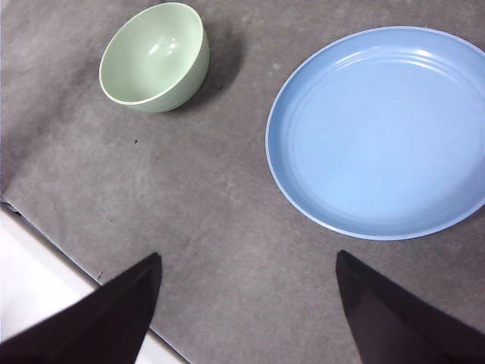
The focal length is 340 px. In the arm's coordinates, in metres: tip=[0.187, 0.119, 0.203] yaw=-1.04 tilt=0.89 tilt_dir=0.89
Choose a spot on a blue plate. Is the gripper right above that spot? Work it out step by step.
Blue plate: at (379, 133)
Where the gripper would land: (336, 309)
Offset right in the image: about 0.054 m
Offset up in the image: about 0.150 m
Image right, in the arm's axes = (cos(yaw), sin(yaw)) = (cos(-1.04), sin(-1.04)) = (0.506, -0.862)
Image up, in the arm's axes = (-sin(yaw), cos(yaw)) = (0.862, 0.506)
Move = offset right * image right + offset up * image up = 0.054 * (0.506, -0.862) + 0.150 * (0.862, 0.506) = (0.157, 0.029) m
New position = tip + move = (0.187, 0.119) + (0.157, 0.029) = (0.344, 0.148) m
Distance to move = sqrt(0.157^2 + 0.029^2) = 0.160 m
Lined up (within 0.02 m)? 0.160 >= 0.02, so no
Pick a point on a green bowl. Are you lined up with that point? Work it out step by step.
Green bowl: at (155, 57)
Where the gripper would land: (336, 309)
Offset right in the image: about -0.195 m
Offset up in the image: about 0.309 m
Image right, in the arm's axes = (cos(yaw), sin(yaw)) = (cos(-1.04), sin(-1.04)) = (0.506, -0.862)
Image up, in the arm's axes = (-sin(yaw), cos(yaw)) = (0.862, 0.506)
Move = offset right * image right + offset up * image up = -0.195 * (0.506, -0.862) + 0.309 * (0.862, 0.506) = (0.168, 0.324) m
New position = tip + move = (0.187, 0.119) + (0.168, 0.324) = (0.355, 0.443) m
Distance to move = sqrt(0.168^2 + 0.324^2) = 0.365 m
Lined up (within 0.02 m)? 0.365 >= 0.02, so no
